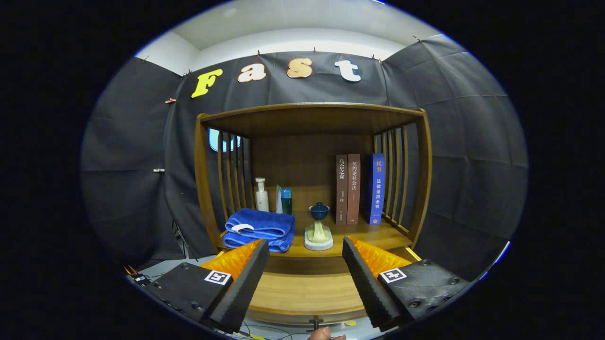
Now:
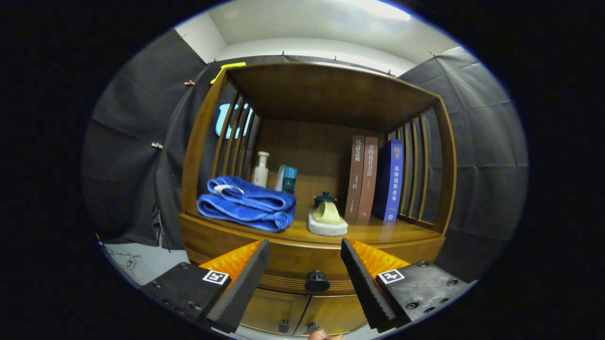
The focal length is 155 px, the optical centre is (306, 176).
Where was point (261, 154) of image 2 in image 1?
[258, 180]
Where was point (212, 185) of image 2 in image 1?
[229, 226]
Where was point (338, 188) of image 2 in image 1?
[330, 195]
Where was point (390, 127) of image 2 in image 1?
[376, 130]
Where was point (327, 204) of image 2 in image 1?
[316, 225]
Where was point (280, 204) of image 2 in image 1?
[281, 233]
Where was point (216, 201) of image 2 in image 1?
[236, 237]
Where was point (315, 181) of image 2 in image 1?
[309, 190]
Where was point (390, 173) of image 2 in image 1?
[372, 185]
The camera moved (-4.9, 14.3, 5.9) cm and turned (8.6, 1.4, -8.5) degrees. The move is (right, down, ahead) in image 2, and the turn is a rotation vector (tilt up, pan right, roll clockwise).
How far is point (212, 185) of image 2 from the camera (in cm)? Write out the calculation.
Same point in image 1: (229, 226)
Lens distortion: too large to triangulate
Estimated depth: about 26.4 cm
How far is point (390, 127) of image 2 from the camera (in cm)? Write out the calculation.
Same point in image 1: (376, 130)
Lens distortion: too large to triangulate
Estimated depth: about 49.9 cm
